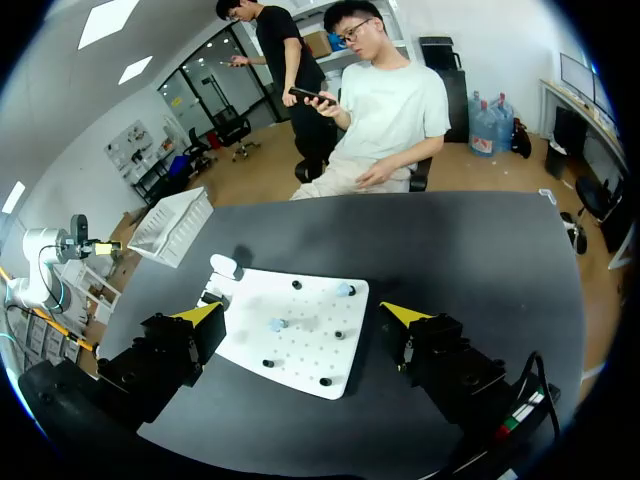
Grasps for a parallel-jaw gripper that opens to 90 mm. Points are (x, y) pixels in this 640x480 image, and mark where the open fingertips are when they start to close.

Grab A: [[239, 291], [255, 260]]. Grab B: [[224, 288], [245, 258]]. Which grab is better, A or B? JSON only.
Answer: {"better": "B", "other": "slips"}

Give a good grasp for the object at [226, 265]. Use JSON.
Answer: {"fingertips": [[217, 286], [240, 255]]}

